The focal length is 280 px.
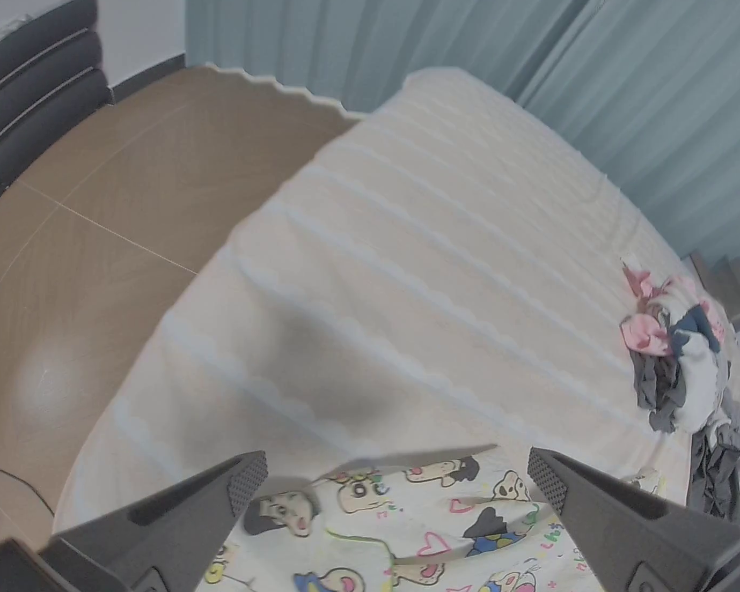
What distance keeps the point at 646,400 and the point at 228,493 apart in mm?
521

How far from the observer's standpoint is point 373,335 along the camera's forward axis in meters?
0.233

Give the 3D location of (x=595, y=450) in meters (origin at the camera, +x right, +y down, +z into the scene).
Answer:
(0.259, 0.176, 0.230)

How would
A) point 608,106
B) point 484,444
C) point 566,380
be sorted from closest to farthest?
point 484,444, point 566,380, point 608,106

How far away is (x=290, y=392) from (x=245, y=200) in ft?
2.588

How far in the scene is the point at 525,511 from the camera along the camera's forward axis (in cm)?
16.2

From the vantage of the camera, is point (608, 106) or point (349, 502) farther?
point (608, 106)

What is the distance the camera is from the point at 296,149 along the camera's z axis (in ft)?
3.253

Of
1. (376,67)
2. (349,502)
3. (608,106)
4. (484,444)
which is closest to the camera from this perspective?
(349,502)

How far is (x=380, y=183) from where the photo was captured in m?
0.335

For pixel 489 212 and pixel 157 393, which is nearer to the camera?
pixel 157 393

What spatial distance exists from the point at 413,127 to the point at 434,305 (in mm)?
345

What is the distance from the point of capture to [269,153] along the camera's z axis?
37.11 inches

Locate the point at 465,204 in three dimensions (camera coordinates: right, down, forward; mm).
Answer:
(129, -128, 362)

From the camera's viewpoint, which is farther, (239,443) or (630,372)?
(630,372)

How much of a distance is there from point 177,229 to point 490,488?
35.31 inches

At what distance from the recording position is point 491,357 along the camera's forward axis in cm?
25.2

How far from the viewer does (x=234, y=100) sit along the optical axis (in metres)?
1.077

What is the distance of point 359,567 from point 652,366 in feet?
1.595

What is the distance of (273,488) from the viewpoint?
0.156m

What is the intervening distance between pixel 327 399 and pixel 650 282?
63.9 centimetres

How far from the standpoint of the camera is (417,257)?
0.289m

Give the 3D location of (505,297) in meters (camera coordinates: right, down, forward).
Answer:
(0.154, 0.001, 0.297)
